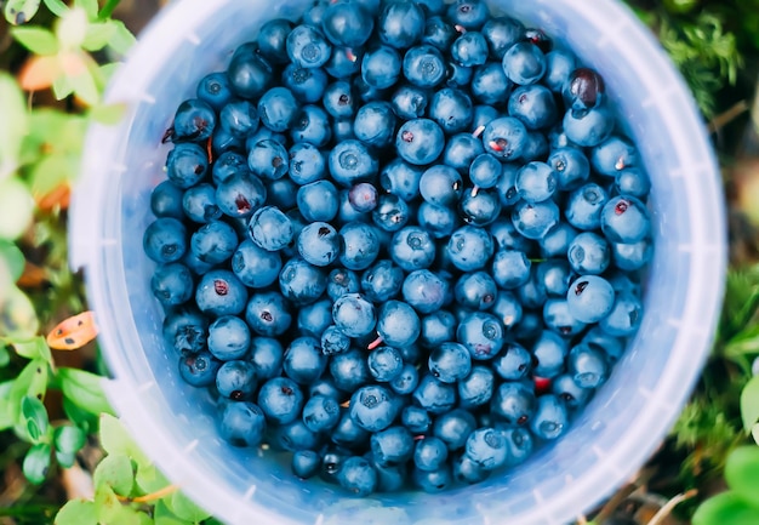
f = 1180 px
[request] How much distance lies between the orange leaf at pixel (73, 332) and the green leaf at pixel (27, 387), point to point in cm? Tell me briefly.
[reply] About 1.5 centimeters, straight-line.
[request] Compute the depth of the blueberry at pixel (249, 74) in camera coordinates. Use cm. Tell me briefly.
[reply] Estimated at 24.6 centimeters.
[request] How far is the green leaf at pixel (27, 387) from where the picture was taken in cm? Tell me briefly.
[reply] Estimated at 24.1 centimeters.
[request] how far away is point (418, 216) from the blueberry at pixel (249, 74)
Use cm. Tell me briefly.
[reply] My estimate is 4.6 centimeters.
